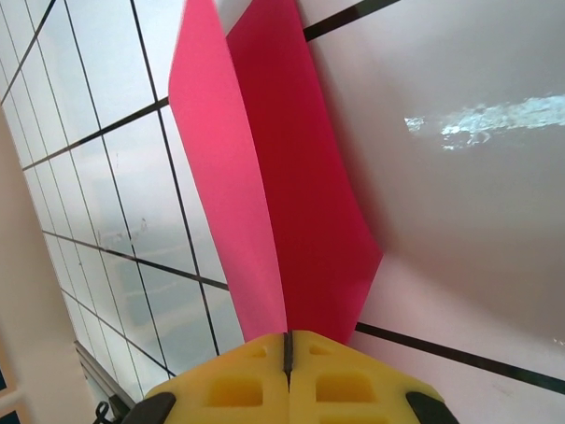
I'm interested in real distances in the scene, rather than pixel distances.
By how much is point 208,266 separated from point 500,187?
0.154 metres

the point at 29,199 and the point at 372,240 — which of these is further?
the point at 29,199

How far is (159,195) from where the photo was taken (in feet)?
0.743

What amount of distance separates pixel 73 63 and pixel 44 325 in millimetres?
527

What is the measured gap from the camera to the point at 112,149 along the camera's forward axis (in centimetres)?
26.4

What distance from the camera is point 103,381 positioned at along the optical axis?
54.0 centimetres

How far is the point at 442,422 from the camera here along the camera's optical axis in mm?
54

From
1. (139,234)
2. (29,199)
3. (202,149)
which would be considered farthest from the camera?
(29,199)

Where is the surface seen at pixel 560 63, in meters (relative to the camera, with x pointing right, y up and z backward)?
(0.055, 0.029, -0.073)

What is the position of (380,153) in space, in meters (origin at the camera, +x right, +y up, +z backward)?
(0.029, 0.017, -0.108)

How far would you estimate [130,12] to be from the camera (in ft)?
0.630

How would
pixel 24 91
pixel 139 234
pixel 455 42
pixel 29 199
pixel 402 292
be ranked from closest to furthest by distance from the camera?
1. pixel 455 42
2. pixel 402 292
3. pixel 139 234
4. pixel 24 91
5. pixel 29 199

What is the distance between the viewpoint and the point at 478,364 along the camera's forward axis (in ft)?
0.336

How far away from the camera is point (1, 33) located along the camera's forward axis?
1.388 ft

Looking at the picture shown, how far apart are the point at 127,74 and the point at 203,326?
0.521 feet

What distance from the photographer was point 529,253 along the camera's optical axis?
0.086 m

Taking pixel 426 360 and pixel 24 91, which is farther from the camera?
pixel 24 91

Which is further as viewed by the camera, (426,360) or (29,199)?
(29,199)

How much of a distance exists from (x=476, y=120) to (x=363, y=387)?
0.065 meters

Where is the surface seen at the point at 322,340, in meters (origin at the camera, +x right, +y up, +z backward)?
(0.009, -0.029, -0.082)

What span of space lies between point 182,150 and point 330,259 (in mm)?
108

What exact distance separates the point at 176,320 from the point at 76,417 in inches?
23.01

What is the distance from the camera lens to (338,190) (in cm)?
11.7
